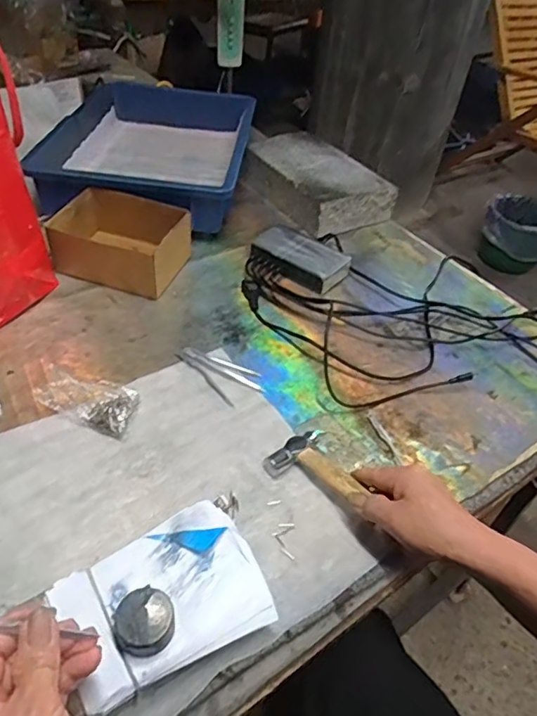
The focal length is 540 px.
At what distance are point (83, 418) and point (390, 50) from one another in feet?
4.355

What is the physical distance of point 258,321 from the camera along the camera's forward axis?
665 millimetres

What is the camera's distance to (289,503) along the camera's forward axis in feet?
1.620

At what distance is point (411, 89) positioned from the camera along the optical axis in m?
1.492

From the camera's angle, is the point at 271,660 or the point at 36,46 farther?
the point at 36,46

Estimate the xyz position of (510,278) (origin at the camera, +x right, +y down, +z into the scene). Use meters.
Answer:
(0.752, -0.248, 1.679)

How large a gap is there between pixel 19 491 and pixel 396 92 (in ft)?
4.762

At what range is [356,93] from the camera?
1.496 meters

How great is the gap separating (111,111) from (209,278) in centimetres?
47.1

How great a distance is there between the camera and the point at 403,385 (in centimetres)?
61.3

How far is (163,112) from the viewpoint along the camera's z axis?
39.18 inches

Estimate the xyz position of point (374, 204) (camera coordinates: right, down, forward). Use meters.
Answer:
(0.162, -0.234, 0.824)

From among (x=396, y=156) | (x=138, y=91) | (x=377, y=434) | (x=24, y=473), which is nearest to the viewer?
(x=24, y=473)

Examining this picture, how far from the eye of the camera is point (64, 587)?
383 millimetres

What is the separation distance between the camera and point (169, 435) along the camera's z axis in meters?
0.536

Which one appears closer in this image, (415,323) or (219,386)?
(219,386)

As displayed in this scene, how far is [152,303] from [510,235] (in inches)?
50.12

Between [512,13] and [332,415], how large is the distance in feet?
5.448

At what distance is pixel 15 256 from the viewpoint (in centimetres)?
59.3

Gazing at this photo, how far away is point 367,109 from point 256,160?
2.725 feet

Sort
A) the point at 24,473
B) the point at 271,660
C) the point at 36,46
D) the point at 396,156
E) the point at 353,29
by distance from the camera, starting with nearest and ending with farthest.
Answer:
the point at 271,660 → the point at 24,473 → the point at 36,46 → the point at 353,29 → the point at 396,156

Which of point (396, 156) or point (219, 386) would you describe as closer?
point (219, 386)

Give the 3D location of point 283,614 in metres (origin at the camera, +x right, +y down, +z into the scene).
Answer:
(0.012, 0.197, 0.416)
